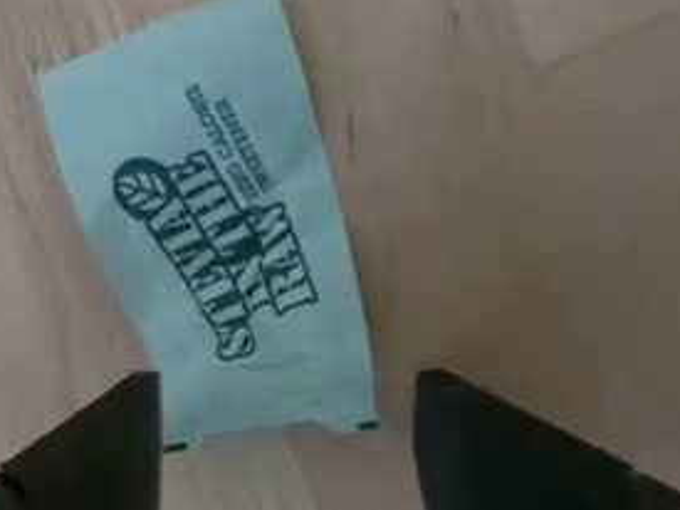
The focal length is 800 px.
Estimate the camera's range to the pale green Stevia packet near (218, 251). roughly 9.0cm
Estimate the camera's range to the surface at (164, 466). roughly 9.9cm
Estimate the camera's range to the surface at (594, 219). roughly 8.1cm
Estimate the camera's range to the surface at (589, 419). roughly 8.6cm
Estimate the camera's range to the surface at (530, 206). roughly 8.2cm
Estimate the camera's range to the surface at (312, 441). roughly 9.4cm
What's the camera depth reading for the surface at (433, 293)? roughly 8.6cm
Measure the surface at (594, 219) to the pale green Stevia packet near (218, 251), straight line. roughly 3.9cm
